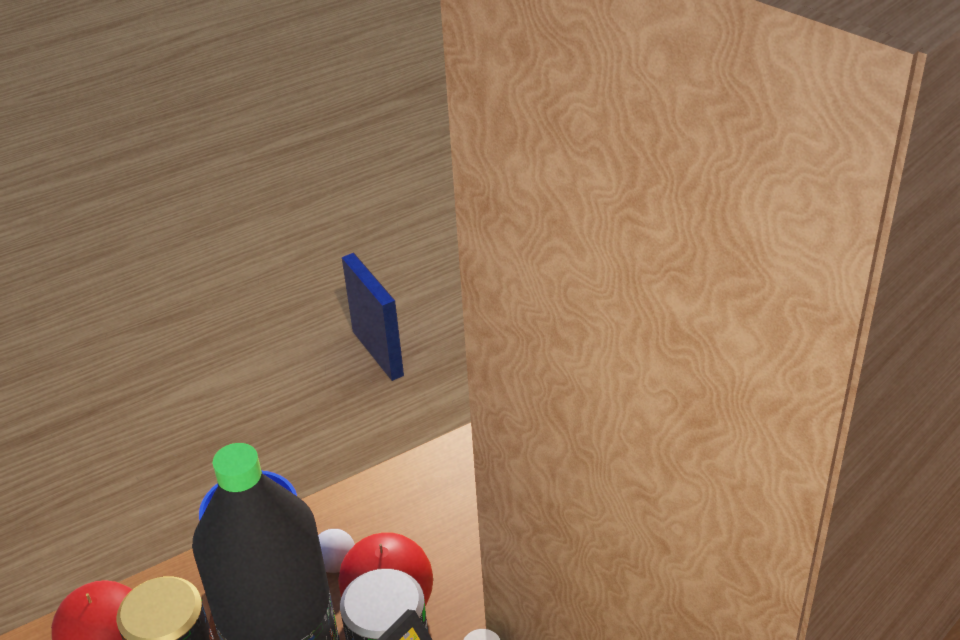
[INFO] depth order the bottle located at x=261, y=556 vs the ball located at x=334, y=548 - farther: the ball
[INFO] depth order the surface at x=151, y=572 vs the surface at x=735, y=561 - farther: the surface at x=151, y=572
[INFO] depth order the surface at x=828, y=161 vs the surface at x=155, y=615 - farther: the surface at x=155, y=615
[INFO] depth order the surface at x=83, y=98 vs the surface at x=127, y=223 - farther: the surface at x=83, y=98
